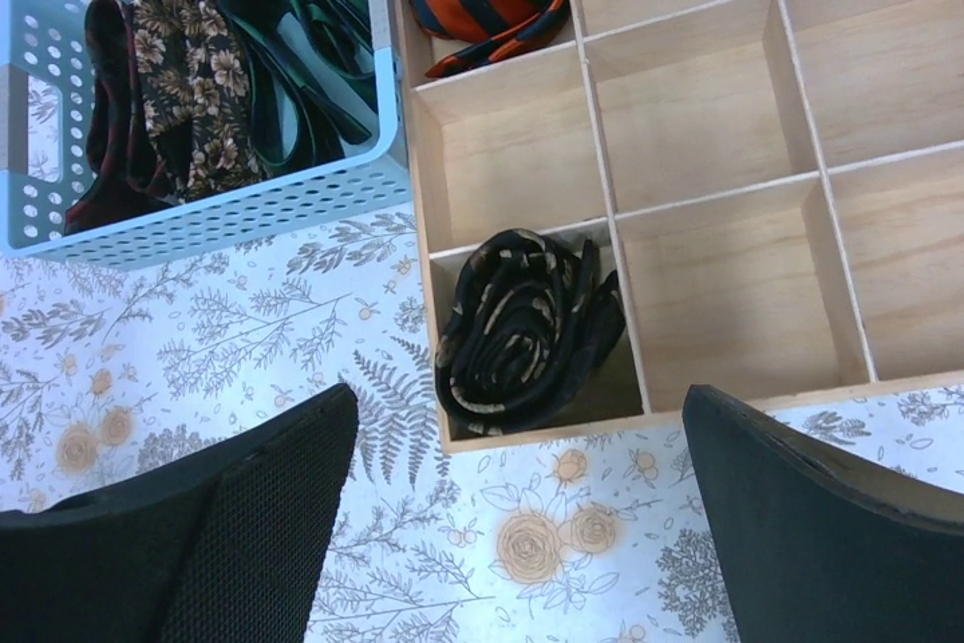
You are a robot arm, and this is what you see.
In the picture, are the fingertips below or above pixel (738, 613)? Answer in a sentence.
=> The fingertips appear above pixel (738, 613) in the picture.
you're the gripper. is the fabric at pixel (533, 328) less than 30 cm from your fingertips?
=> yes
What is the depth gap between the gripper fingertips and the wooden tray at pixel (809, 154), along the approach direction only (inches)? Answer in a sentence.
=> Moving straight along its axis, the tool tip reaches the level of the wooden tray at pixel (809, 154) after 7.2 in.
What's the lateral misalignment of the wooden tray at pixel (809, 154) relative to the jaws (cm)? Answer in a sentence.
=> The lateral move that lines the hand up with the wooden tray at pixel (809, 154) is 15.0 cm to the right.
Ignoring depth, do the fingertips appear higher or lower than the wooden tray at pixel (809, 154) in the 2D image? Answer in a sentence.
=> The fingertips are lower in the 2D image.
